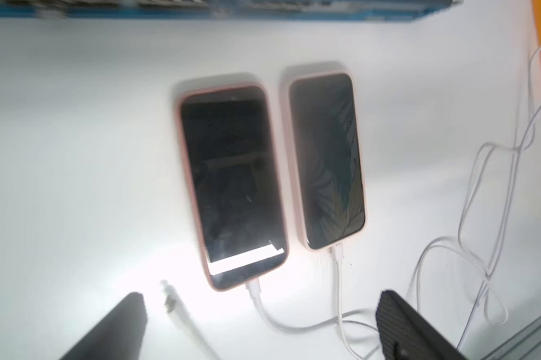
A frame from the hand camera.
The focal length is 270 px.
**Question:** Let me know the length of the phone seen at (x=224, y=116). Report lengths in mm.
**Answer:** It's 148 millimetres long.

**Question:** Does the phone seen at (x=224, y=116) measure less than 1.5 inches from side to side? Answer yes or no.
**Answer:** no

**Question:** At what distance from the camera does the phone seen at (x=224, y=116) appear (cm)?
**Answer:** 21.1 centimetres from the camera.

